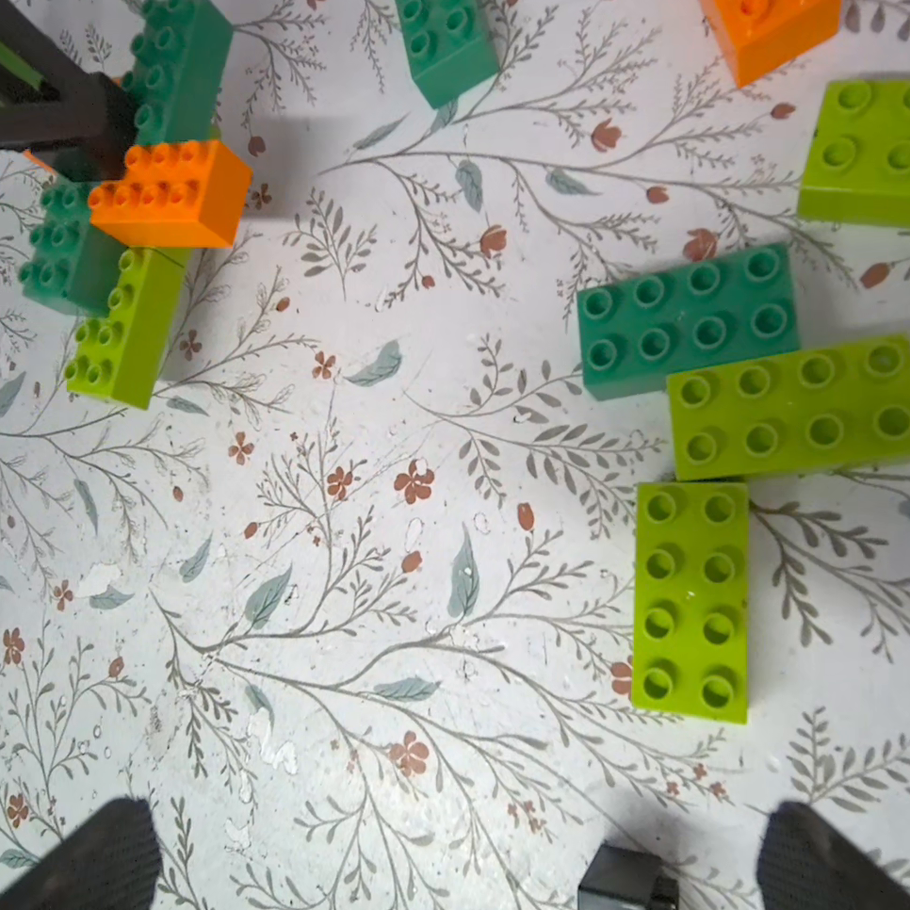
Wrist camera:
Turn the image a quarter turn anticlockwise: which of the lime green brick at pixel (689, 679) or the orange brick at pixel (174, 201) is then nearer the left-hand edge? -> The orange brick.
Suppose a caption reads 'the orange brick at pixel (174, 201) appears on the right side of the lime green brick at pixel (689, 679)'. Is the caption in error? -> Yes.
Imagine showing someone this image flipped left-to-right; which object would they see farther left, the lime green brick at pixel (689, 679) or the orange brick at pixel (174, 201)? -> The lime green brick.
